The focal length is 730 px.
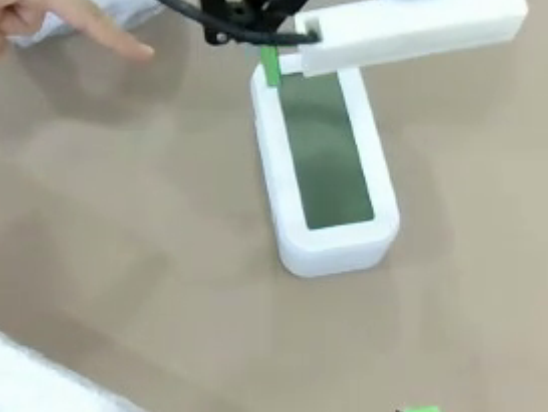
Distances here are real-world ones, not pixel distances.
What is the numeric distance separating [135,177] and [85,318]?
0.101 meters

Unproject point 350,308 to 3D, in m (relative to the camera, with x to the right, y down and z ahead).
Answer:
(0.048, 0.062, 0.445)

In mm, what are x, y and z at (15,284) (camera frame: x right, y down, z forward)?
(-167, 51, 450)

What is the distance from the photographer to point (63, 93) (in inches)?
20.06

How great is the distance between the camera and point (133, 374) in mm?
427

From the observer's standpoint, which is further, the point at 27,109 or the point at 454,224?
the point at 27,109

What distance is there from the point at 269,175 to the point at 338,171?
4.1 centimetres

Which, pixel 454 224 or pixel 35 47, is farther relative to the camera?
pixel 35 47

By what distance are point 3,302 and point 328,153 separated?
0.746 feet

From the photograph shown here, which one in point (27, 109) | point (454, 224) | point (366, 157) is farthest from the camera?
point (27, 109)

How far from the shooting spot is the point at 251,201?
0.474 m

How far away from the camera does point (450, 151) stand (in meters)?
0.489

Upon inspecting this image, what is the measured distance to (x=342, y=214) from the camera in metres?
0.420

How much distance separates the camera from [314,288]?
1.477 ft

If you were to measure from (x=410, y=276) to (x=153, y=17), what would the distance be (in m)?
0.270

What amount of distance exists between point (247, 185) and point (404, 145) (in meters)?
0.110

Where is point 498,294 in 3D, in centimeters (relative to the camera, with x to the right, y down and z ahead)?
(14.4, 5.5, 44.8)

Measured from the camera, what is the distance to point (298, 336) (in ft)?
1.435

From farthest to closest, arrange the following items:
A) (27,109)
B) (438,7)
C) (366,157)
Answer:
(27,109) → (366,157) → (438,7)

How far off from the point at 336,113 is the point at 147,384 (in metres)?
0.202

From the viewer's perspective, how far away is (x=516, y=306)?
1.458ft

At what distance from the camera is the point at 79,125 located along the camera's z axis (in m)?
0.498

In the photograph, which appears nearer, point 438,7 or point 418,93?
point 438,7
